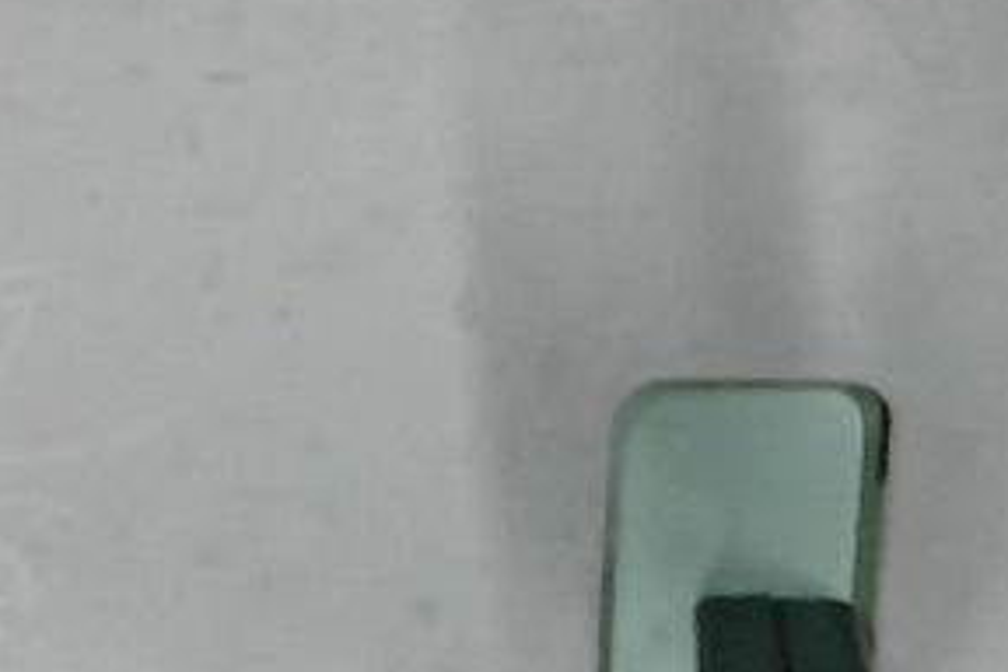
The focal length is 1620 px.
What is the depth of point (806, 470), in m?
0.15
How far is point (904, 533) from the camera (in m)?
0.15
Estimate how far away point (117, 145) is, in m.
0.14
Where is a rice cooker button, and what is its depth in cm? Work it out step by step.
Pixel: (729, 484)
Edges: (602, 572), (871, 587)
Size in the image = sqrt((871 - 602)**2 + (587 - 572)**2) = 269 px
Physical size ~ 2.6 cm
Depth = focal length * physical size / size in the image = 1620 * 2.6 / 269 = 15.7 cm
